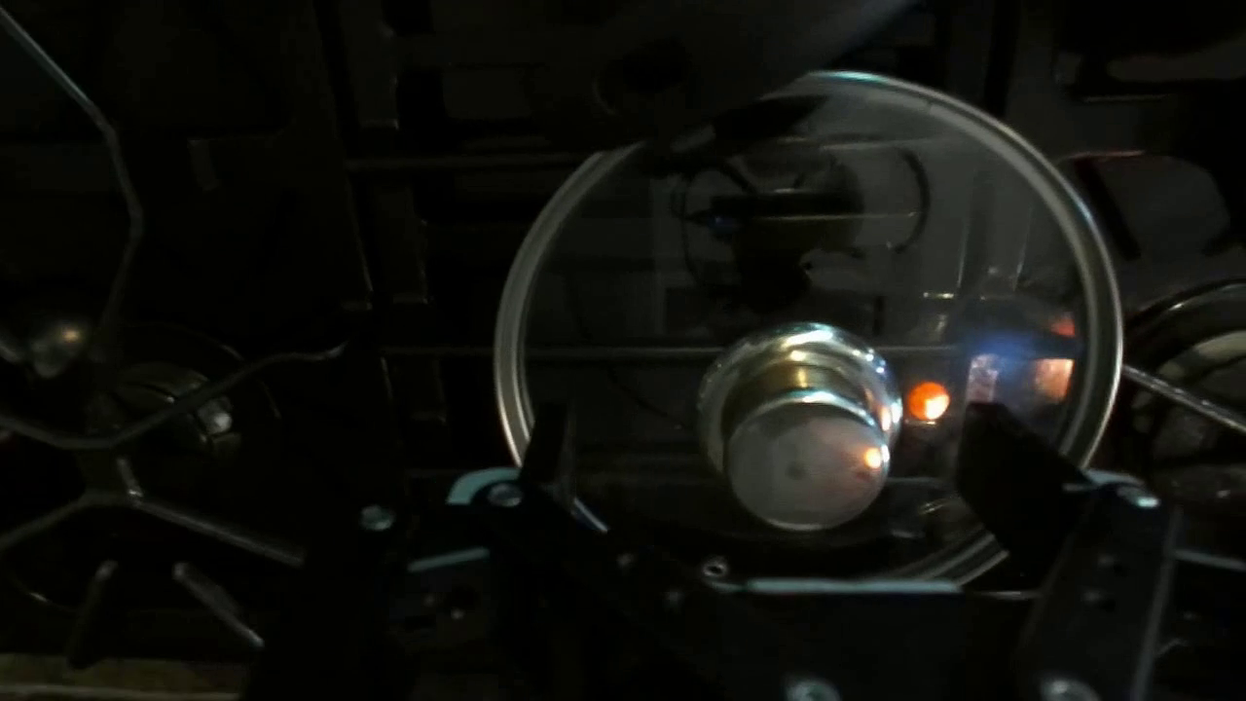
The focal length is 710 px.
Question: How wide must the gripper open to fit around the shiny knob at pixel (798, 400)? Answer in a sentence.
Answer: From the image, the width of the shiny knob at pixel (798, 400) is estimated at 5.6 cm.

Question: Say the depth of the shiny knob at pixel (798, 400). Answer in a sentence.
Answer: The camera depth at the shiny knob at pixel (798, 400) is 18.3 cm.

